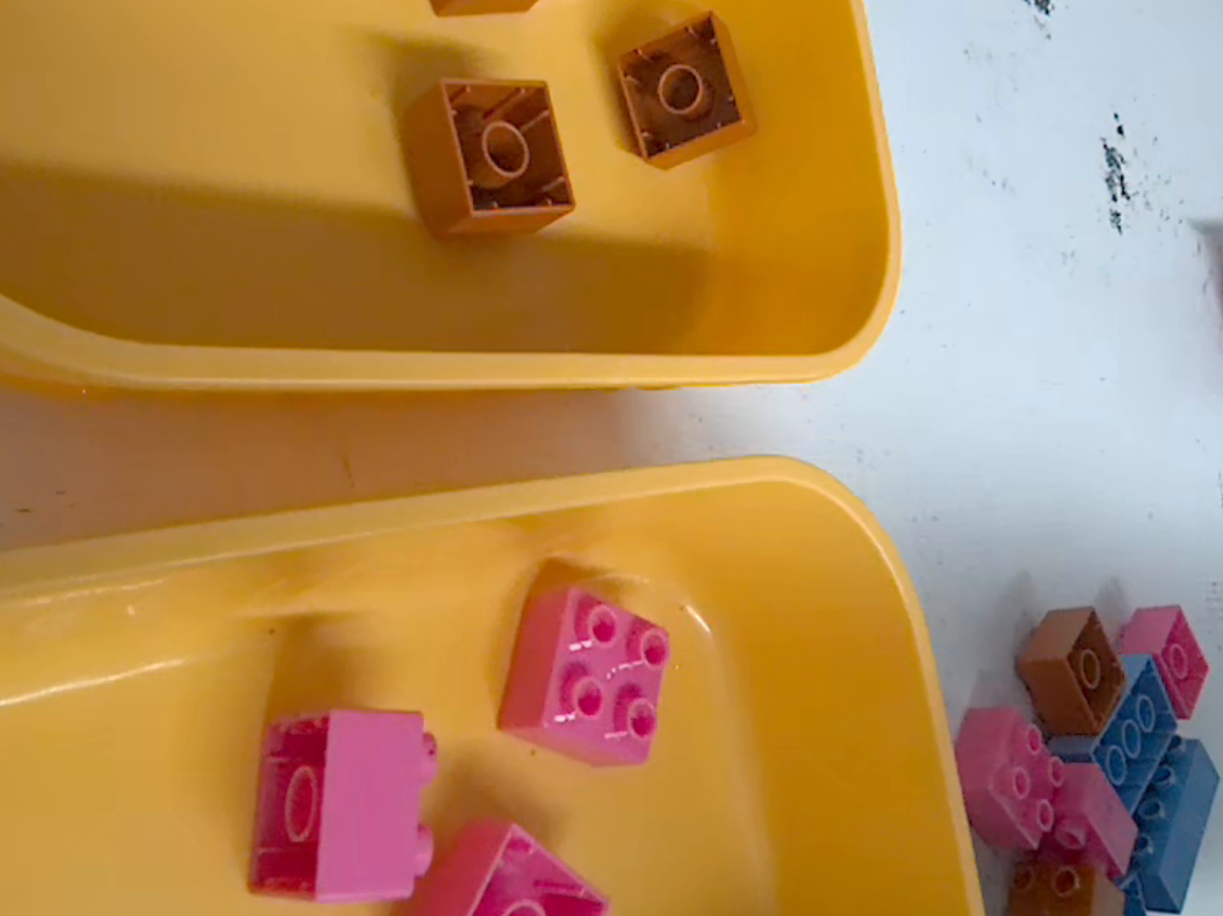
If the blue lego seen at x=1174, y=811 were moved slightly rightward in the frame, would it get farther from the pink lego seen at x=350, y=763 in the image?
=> yes
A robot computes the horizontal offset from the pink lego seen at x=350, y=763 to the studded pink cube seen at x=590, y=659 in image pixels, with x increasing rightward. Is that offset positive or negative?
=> positive
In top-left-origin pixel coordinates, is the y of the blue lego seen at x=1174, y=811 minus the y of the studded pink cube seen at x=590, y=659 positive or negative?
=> positive
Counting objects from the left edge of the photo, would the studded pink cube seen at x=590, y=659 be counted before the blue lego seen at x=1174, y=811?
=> yes
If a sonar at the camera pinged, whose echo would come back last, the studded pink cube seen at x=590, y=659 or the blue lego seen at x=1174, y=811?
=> the blue lego
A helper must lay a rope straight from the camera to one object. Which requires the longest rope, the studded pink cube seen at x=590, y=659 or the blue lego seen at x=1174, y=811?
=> the blue lego
